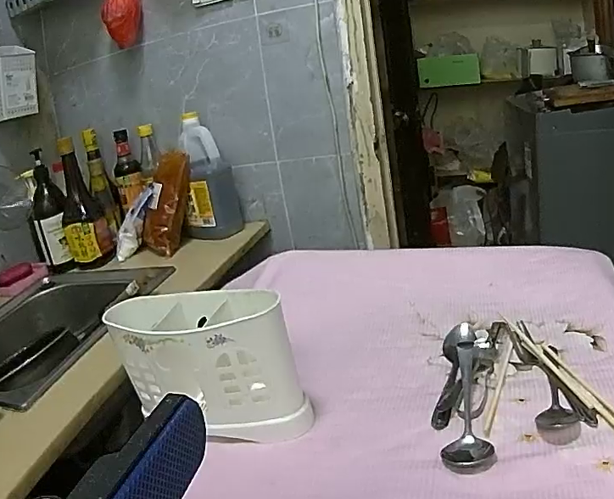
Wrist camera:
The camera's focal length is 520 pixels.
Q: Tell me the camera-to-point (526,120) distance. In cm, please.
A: About 128.5 cm from the camera.
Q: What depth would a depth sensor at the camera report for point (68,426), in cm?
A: Somewhere near 51.7 cm.
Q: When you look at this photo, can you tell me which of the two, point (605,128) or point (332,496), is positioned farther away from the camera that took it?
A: Point (605,128), it's more distant.
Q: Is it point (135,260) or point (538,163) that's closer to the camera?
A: Point (135,260), I think.
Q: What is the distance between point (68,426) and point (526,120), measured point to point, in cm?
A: ~127.2 cm
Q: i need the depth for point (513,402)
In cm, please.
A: Close to 42.2 cm.
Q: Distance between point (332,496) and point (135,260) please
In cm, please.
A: That's roughly 74.7 cm.
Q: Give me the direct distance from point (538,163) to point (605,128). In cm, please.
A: Around 20.0 cm, point to point.
